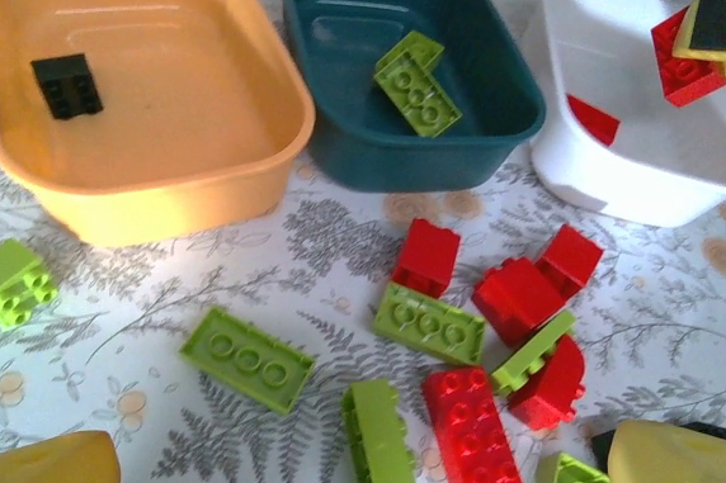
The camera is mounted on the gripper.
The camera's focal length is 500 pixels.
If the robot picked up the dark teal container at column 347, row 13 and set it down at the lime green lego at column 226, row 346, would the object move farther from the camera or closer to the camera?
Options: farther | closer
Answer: closer
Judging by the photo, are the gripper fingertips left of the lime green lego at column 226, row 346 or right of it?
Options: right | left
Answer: right
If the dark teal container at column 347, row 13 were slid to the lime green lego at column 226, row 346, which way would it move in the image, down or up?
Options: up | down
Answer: down
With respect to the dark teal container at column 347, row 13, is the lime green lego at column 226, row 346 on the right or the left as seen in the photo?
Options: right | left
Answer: left
